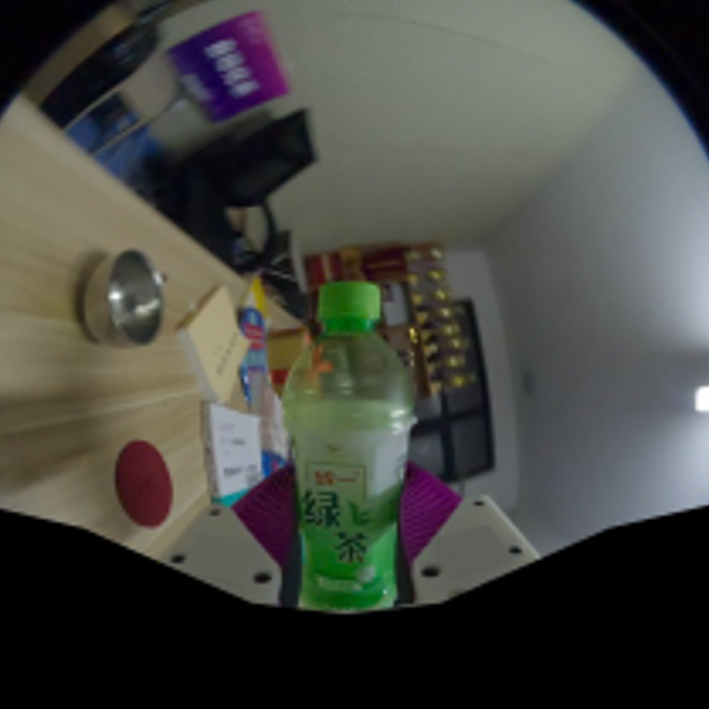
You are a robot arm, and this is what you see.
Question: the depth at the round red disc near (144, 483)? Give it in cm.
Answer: About 21.4 centimeters.

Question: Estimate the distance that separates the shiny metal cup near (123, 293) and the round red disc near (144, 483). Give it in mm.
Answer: About 182 millimeters apart.

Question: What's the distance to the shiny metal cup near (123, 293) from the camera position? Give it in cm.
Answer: Maybe 19.5 centimeters.

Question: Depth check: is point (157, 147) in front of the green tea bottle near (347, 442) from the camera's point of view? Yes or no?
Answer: no

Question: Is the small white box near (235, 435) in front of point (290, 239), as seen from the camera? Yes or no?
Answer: yes

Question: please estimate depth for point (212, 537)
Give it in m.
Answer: 0.072 meters from the camera.

